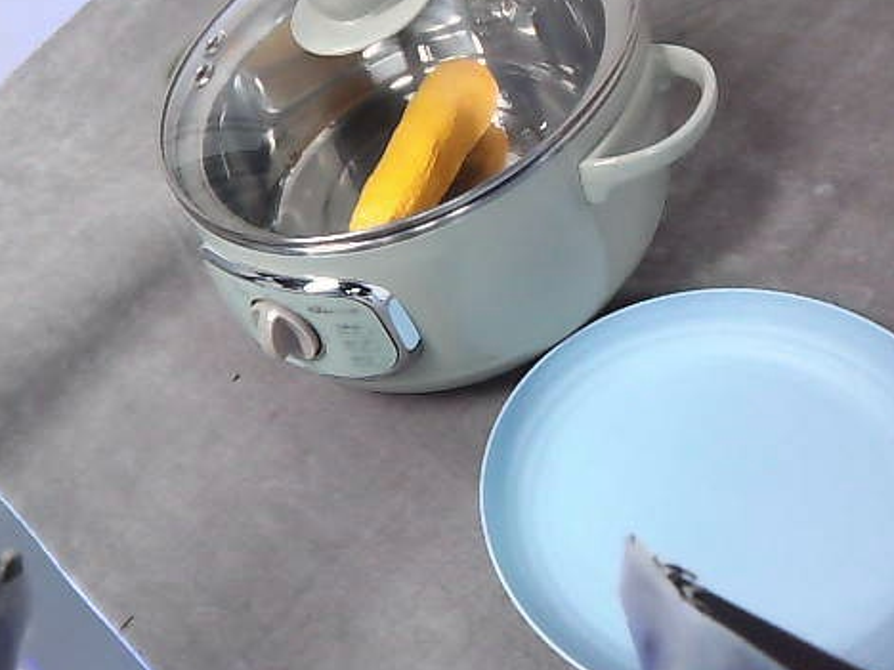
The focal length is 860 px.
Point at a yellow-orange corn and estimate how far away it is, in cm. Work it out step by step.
Pixel: (425, 147)
Endpoints: (393, 132), (456, 171)
Size in the image = sqrt((456 - 393)^2 + (171 - 132)^2) = 74 px
Physical size ≈ 3.9 cm
Distance = focal length * physical size / size in the image = 860 * 3.9 / 74 = 45.3 cm
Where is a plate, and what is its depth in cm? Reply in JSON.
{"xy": [721, 491], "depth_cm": 38.3}
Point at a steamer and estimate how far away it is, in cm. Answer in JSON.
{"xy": [470, 281], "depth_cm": 38.0}
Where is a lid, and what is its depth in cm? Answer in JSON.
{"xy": [470, 35], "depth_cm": 47.7}
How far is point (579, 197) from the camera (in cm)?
36.8
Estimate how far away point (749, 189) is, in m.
0.464
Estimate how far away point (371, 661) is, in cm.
40.5
